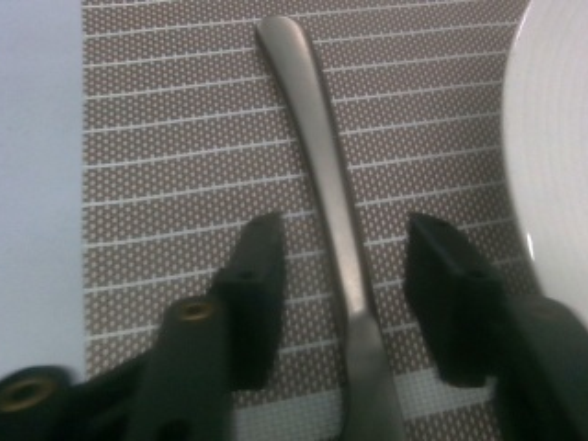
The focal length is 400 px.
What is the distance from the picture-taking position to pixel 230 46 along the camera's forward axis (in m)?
0.139

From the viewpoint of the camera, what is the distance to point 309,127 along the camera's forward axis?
0.128m

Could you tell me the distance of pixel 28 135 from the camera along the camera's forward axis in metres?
0.127

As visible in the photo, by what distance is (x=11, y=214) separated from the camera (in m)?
0.119

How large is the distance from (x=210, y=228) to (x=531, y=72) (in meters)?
0.097

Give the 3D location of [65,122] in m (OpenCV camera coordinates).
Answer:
(-0.073, -0.031, 0.129)

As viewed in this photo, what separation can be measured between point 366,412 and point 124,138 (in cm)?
10.8

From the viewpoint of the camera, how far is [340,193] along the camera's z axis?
121 millimetres

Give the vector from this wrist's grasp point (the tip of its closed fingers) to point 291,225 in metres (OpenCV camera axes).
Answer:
(-0.014, -0.006, 0.007)

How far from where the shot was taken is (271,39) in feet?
0.456

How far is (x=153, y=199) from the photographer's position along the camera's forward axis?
122 mm

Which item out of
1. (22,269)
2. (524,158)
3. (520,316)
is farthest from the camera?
(22,269)

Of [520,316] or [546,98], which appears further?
[546,98]

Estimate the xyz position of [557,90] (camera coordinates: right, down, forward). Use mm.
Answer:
(69, -34, 102)

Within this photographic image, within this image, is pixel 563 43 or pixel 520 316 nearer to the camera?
pixel 520 316

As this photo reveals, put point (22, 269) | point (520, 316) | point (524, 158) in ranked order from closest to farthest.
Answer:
point (520, 316) < point (524, 158) < point (22, 269)

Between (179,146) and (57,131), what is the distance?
0.127 feet

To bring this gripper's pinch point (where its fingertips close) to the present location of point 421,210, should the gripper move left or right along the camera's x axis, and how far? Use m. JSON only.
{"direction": "right", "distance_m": 0.026}

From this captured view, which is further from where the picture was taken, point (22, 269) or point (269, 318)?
point (22, 269)

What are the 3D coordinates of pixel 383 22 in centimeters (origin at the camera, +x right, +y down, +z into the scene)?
(3.3, -7.3, 14.5)

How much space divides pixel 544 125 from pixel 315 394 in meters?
0.091

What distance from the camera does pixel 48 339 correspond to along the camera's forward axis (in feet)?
0.357

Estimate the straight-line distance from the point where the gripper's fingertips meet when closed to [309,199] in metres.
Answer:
0.019

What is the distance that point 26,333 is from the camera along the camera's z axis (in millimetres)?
109

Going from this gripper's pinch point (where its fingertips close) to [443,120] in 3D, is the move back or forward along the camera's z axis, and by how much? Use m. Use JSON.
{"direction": "forward", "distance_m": 0.021}

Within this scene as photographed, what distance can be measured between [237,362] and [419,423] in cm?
5.8

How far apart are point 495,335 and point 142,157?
0.108 metres
